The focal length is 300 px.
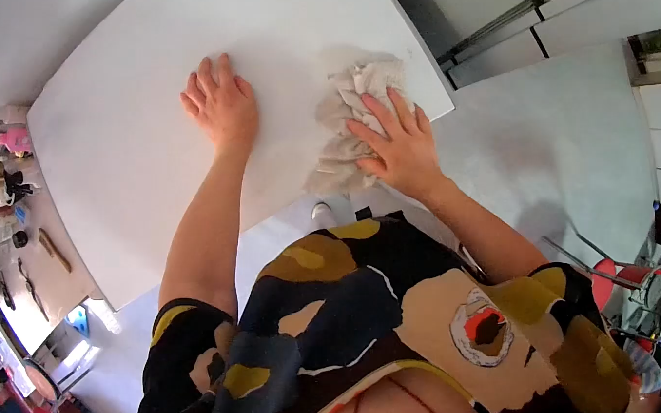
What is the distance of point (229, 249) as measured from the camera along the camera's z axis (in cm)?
32.6

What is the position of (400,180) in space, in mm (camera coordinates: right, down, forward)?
(99, -36, 421)

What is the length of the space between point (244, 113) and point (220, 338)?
0.995 feet

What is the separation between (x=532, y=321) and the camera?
0.738ft

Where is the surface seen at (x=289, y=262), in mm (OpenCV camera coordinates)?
(-49, 66, 348)

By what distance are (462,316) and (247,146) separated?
13.48 inches

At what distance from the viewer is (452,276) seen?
265 millimetres

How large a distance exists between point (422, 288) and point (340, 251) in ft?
0.444

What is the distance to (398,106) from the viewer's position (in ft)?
1.367

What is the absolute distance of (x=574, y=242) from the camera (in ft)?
4.728

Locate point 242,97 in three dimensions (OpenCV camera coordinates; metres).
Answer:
(-0.129, -0.157, 0.405)

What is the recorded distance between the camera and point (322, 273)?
0.331 meters

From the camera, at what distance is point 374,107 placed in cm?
41.7

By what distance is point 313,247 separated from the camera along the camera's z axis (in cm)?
37.4

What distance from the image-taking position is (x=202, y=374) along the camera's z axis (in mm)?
186
